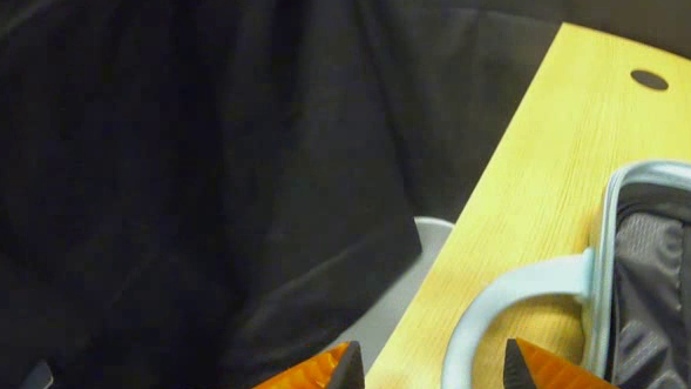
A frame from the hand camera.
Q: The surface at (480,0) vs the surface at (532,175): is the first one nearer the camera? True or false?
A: false
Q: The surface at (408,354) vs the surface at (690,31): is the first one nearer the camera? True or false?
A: true
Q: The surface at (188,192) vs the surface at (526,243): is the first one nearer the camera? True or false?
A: false
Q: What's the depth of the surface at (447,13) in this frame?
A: approx. 540 mm
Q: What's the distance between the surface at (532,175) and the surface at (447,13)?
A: approx. 424 mm
